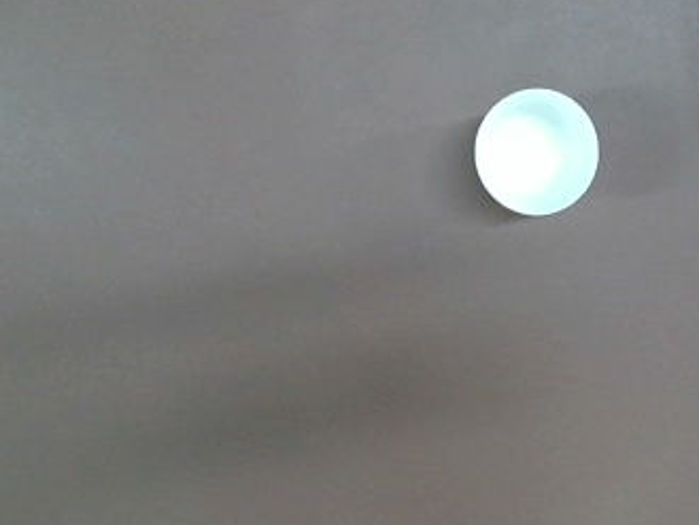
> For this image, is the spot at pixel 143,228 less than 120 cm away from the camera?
yes
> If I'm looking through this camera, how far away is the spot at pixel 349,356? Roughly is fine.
I'd say 62 cm.
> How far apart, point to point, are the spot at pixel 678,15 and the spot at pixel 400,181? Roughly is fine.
They're about 23 cm apart.
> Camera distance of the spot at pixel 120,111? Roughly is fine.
The depth is 62 cm.
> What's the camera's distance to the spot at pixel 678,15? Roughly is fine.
The spot at pixel 678,15 sits about 54 cm away.
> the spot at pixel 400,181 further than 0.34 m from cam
yes
